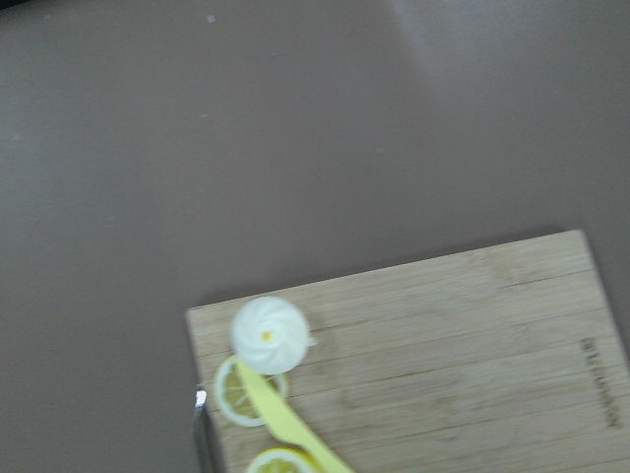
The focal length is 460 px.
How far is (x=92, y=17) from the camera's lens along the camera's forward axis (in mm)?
426

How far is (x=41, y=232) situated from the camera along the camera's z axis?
1.290 feet

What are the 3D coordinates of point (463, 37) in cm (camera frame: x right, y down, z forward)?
(12.4, -16.9, 38.4)

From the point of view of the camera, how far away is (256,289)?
36.3 centimetres

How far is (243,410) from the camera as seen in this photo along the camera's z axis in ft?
1.06

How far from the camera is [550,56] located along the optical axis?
373mm

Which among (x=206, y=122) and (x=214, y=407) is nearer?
(x=214, y=407)

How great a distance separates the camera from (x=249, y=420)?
321mm

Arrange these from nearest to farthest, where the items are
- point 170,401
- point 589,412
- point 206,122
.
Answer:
point 589,412 → point 170,401 → point 206,122

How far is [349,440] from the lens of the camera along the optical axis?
1.049ft

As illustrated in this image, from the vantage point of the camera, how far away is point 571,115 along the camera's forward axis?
1.190 ft

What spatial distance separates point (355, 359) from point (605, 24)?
1.110 feet

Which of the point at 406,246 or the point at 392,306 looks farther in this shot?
the point at 406,246

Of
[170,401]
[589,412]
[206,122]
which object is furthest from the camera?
[206,122]

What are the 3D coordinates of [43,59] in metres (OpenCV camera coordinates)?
(-0.253, -0.167, 0.424)

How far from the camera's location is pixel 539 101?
0.37m

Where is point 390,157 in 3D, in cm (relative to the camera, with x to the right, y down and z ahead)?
(6.1, -6.7, 37.3)

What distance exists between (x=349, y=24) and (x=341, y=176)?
0.453 feet

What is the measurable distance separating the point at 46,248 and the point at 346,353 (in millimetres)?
269

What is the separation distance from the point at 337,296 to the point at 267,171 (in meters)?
0.12

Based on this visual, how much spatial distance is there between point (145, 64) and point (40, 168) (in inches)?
5.13

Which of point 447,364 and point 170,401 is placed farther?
point 170,401

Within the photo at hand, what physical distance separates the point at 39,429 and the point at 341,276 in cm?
26.8
